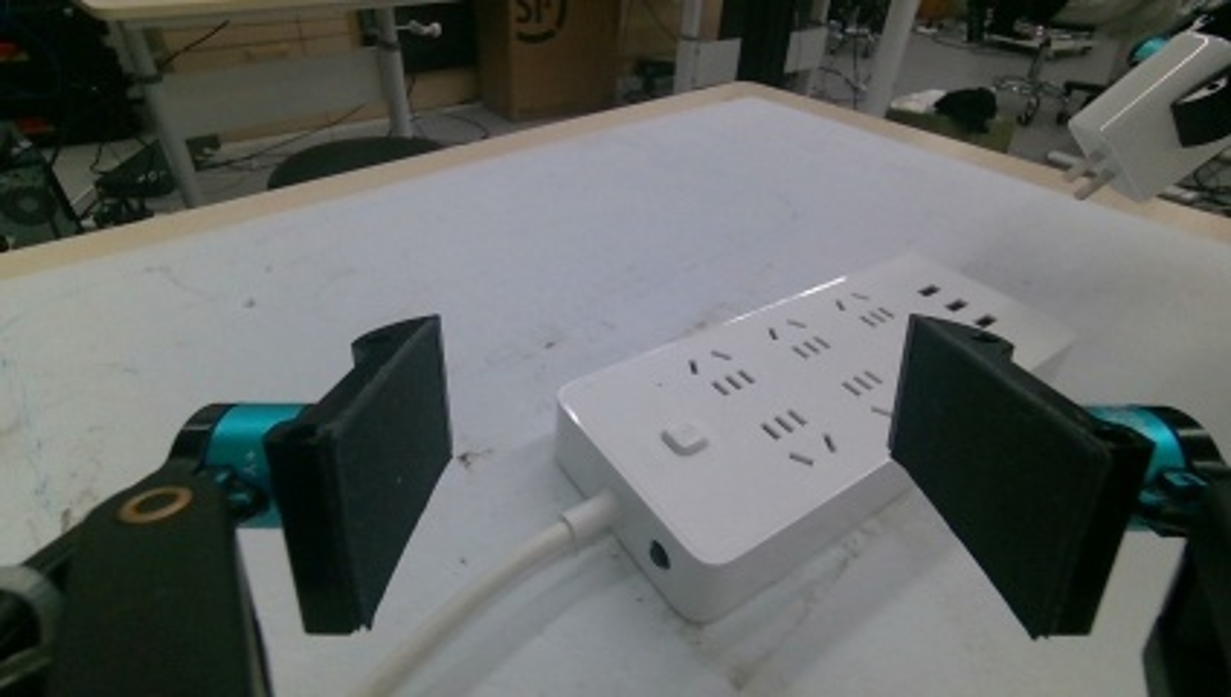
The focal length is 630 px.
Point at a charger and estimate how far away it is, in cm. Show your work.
Location: (1148, 117)
Endpoints: (1125, 76), (1190, 173)
Size in the image = √((1190 − 1125)² + (173 − 76)²) = 117 px
Real size ≈ 4.8 cm
Depth = focal length × real size ÷ size in the image = 630 × 4.8 ÷ 117 = 25.8 cm
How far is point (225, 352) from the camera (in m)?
0.28
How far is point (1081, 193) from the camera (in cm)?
29.4
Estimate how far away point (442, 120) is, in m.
2.49
